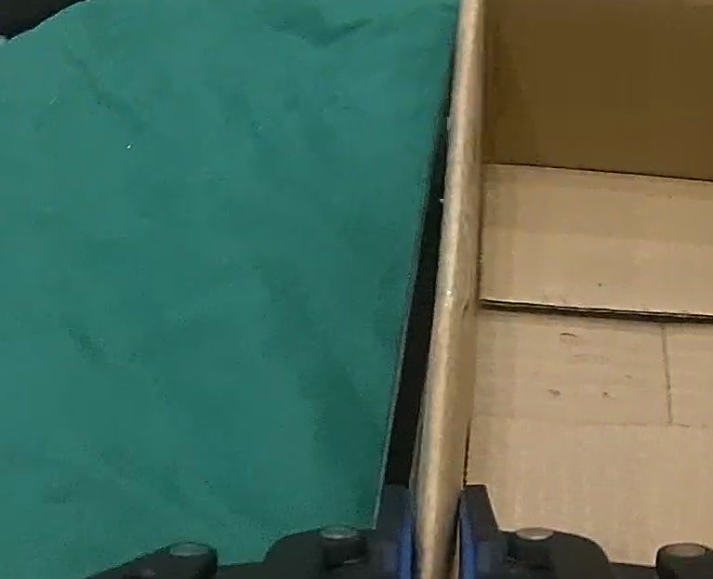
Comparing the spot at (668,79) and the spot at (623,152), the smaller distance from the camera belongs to the spot at (668,79).
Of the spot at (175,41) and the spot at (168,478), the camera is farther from the spot at (175,41).
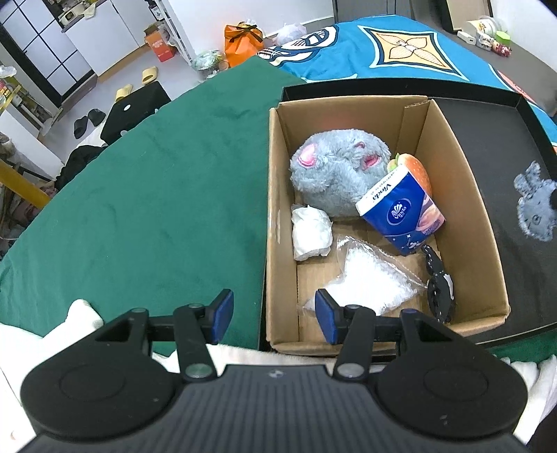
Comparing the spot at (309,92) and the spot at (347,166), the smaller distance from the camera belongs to the spot at (347,166).
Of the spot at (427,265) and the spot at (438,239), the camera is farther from the spot at (438,239).
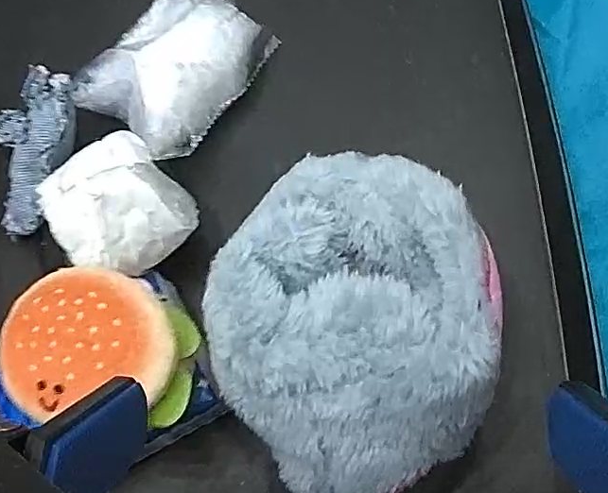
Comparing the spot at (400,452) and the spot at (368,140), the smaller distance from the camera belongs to the spot at (400,452).
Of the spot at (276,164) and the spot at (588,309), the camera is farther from the spot at (276,164).
